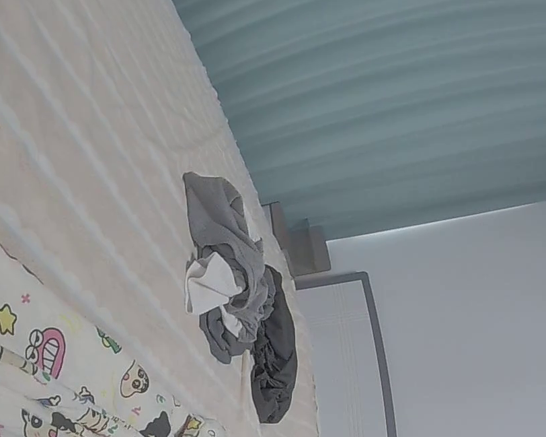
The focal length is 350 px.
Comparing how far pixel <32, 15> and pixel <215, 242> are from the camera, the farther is pixel <215, 242>.
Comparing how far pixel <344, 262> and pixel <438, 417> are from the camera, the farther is pixel <344, 262>.
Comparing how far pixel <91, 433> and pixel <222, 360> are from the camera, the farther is pixel <222, 360>.
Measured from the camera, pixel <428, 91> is 1.668 m away.
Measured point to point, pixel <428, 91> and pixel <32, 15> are 1.708 m apart.
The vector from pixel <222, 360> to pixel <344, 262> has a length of 1.667 m.
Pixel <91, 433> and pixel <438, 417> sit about 1.731 m from each other.
